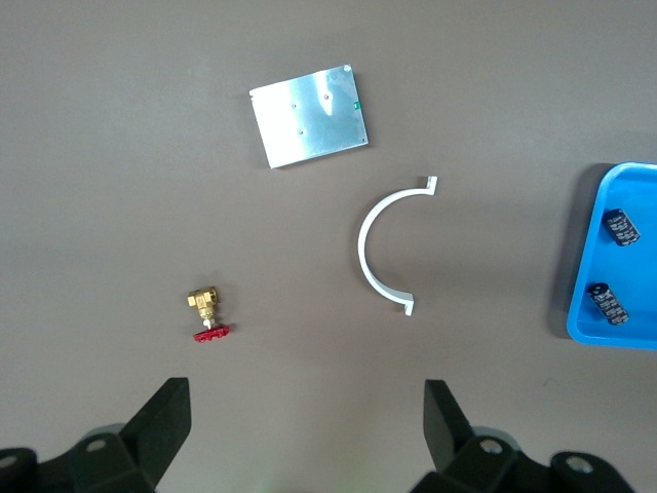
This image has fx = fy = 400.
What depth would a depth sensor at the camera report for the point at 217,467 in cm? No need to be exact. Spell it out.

sixty-six centimetres

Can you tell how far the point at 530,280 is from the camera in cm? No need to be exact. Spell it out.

fifty-nine centimetres

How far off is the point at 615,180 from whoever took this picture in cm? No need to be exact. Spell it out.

fifty-five centimetres

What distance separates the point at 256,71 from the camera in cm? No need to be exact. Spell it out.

fifty-two centimetres

